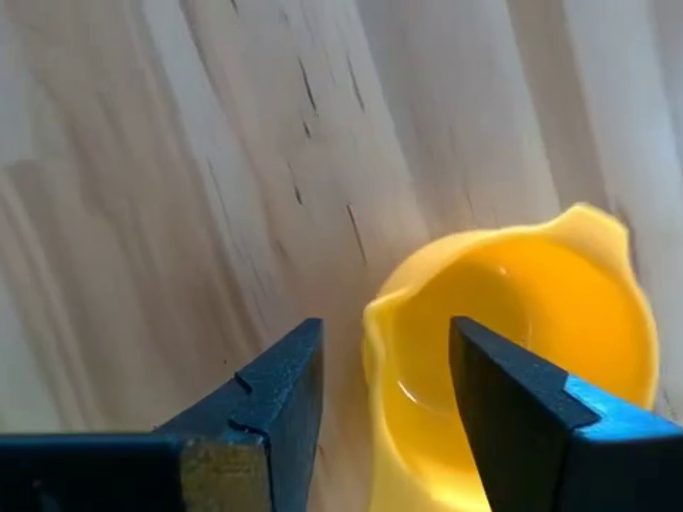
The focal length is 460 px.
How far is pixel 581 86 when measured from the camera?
0.14 m

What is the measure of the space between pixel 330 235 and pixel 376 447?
0.06 metres

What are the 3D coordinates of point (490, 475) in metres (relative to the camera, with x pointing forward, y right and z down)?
(0.083, 0.027, 0.040)

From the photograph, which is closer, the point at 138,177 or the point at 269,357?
the point at 269,357

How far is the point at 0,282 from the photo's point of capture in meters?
0.13

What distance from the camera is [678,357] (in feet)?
0.52

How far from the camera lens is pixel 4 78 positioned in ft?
0.40

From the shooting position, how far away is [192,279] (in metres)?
0.14

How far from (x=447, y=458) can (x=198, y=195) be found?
0.333 feet

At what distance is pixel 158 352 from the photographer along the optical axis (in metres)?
0.14

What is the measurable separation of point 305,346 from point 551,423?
1.70 inches

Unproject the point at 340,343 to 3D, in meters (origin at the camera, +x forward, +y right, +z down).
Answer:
(0.142, 0.000, 0.027)

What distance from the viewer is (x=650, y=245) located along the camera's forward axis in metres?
0.15

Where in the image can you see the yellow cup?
[527,342]

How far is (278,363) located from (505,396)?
39 mm

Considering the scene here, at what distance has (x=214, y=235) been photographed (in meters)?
0.13

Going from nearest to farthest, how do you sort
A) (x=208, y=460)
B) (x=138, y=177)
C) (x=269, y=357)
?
(x=208, y=460)
(x=269, y=357)
(x=138, y=177)

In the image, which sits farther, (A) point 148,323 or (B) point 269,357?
(A) point 148,323
